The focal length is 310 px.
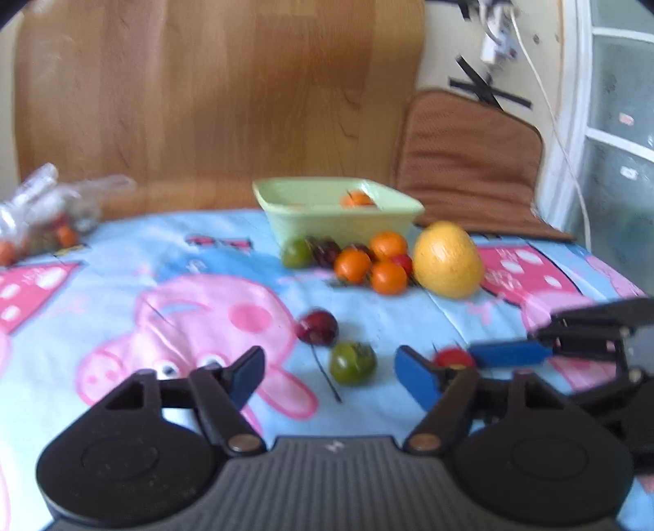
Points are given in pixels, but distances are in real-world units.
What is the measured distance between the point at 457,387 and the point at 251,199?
0.45 m

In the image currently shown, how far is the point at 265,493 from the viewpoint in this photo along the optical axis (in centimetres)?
4.2

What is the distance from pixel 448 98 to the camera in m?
0.45

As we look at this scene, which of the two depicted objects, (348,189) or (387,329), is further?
(348,189)

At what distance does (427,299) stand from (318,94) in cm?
36.1

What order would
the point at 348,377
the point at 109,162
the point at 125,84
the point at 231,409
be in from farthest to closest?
the point at 109,162 > the point at 125,84 > the point at 348,377 > the point at 231,409

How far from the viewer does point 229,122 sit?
407 millimetres

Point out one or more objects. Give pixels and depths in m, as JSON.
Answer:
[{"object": "green tomato", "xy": [352, 362], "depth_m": 0.161}]

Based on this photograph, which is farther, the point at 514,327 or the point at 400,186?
the point at 400,186

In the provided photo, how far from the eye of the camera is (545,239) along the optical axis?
0.44m

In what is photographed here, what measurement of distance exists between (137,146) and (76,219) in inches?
6.20

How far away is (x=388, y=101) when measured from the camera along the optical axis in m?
0.44

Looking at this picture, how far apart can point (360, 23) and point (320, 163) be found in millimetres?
254

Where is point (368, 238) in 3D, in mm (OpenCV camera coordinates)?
(34, -44, 308)

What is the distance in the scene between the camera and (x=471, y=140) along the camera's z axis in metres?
0.49

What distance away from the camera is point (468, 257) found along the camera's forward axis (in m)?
0.23

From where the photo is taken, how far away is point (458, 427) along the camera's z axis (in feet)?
0.20

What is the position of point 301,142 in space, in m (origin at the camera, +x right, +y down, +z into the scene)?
(-0.055, -0.225, 0.459)
